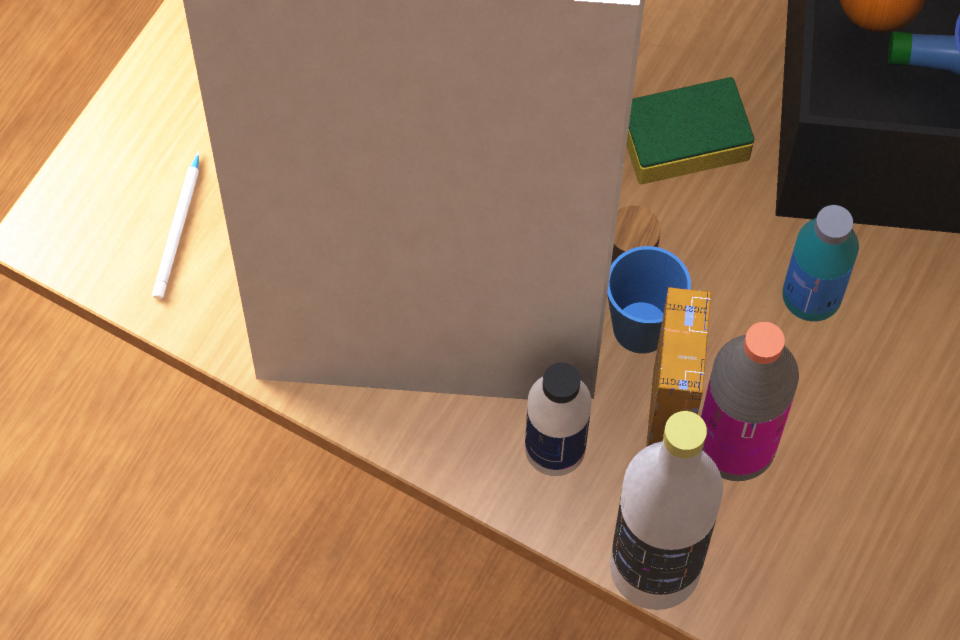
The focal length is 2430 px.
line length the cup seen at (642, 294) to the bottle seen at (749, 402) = 0.23 m
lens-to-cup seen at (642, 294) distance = 2.11 m
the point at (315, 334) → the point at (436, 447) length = 0.15 m
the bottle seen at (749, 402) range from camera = 1.91 m
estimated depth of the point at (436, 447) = 2.07 m
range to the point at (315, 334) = 2.00 m
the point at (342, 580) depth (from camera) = 2.65 m
